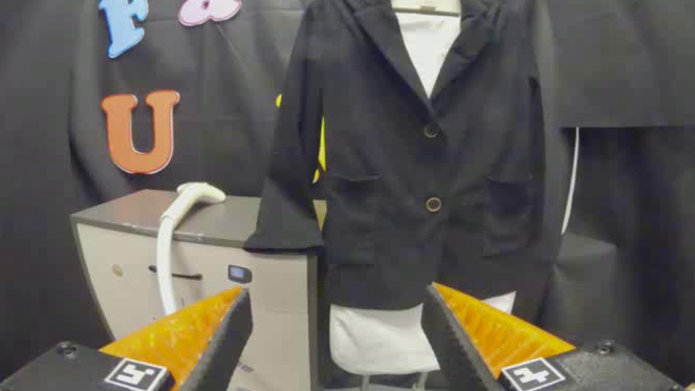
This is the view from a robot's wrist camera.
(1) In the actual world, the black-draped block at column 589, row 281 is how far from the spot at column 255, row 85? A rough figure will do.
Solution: 51 inches
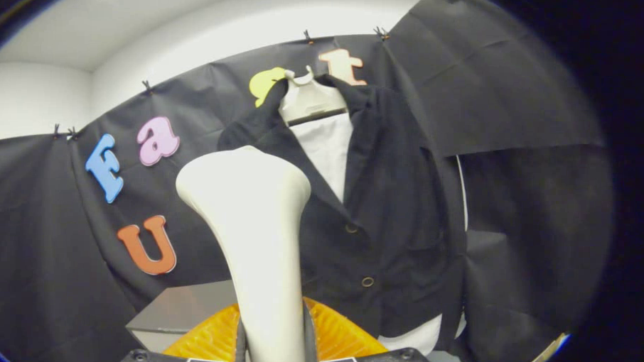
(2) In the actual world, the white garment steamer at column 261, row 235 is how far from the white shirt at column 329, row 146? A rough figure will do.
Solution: 13 inches
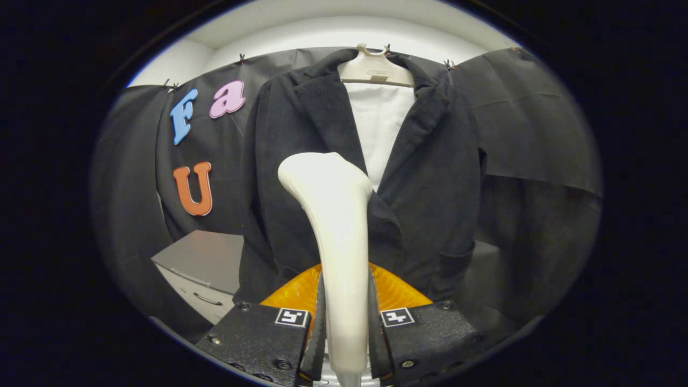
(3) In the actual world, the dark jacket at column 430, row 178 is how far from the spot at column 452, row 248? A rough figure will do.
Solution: 6 inches
